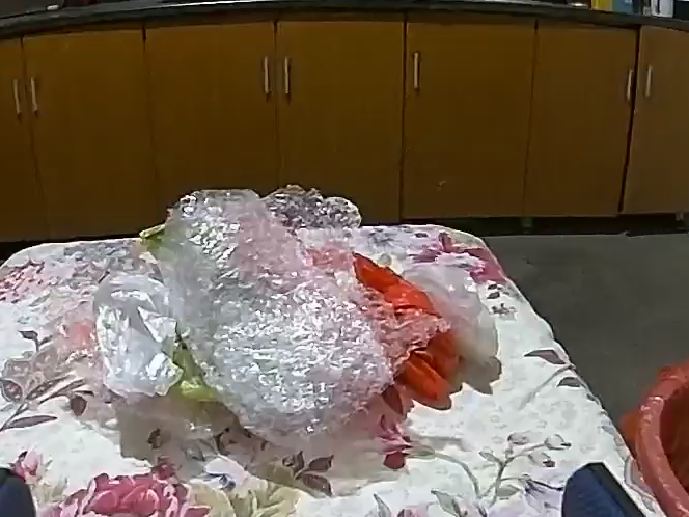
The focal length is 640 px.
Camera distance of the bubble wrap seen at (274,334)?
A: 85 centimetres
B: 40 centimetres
B
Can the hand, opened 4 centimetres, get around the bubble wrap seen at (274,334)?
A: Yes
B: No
B
